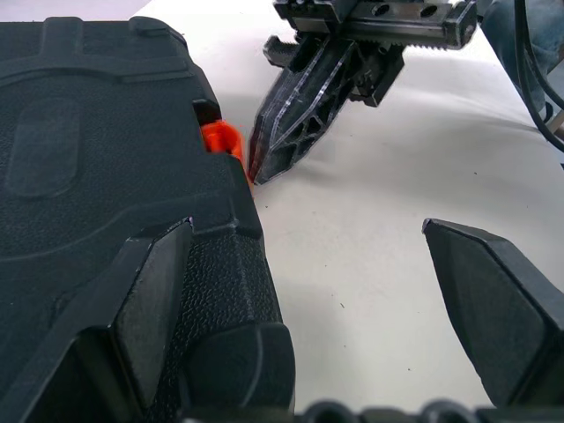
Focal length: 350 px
- foreground pick, the spot at pixel (448, 101) vs the spot at pixel (367, 175): the spot at pixel (367, 175)
- foreground pick, the spot at pixel (195, 209) vs the spot at pixel (263, 327): the spot at pixel (263, 327)
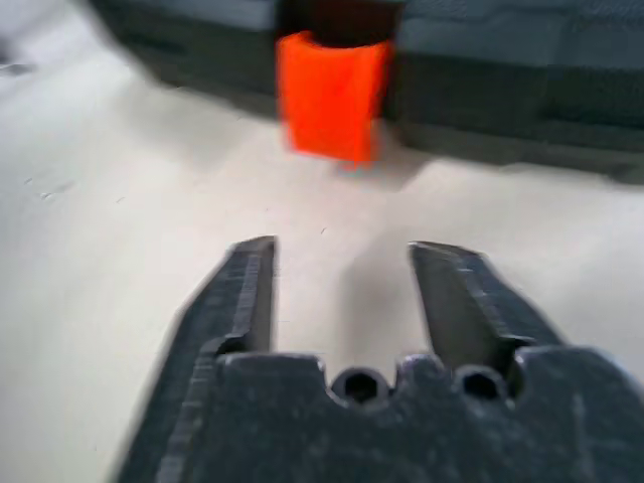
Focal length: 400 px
- foreground pick, the spot at pixel (311, 81) vs the spot at pixel (222, 204): the spot at pixel (311, 81)
